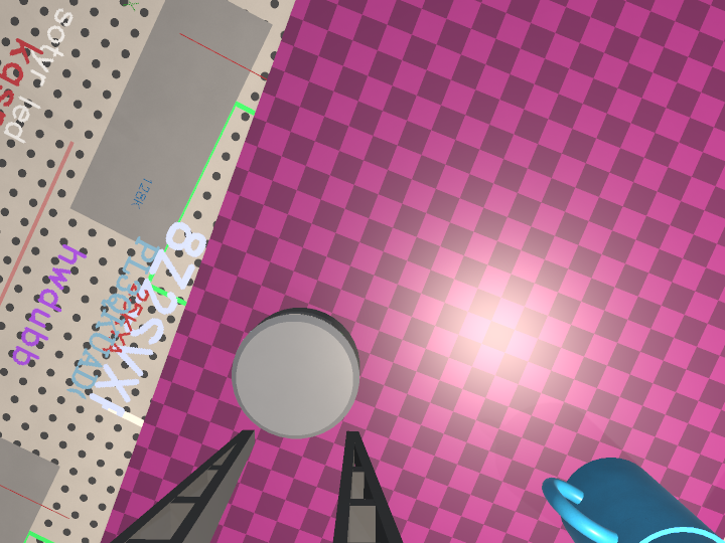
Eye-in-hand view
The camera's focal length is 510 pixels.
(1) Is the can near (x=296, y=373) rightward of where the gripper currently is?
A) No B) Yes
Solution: A) No
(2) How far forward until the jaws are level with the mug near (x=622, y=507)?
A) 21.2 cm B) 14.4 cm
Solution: B) 14.4 cm
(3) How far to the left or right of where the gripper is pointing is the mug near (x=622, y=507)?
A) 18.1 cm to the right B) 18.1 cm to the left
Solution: A) 18.1 cm to the right
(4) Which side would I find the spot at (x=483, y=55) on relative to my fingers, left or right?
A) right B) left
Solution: A) right
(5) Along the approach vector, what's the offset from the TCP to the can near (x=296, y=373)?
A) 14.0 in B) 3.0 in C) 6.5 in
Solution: C) 6.5 in
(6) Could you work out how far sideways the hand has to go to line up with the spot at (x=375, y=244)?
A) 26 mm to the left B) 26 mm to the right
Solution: B) 26 mm to the right
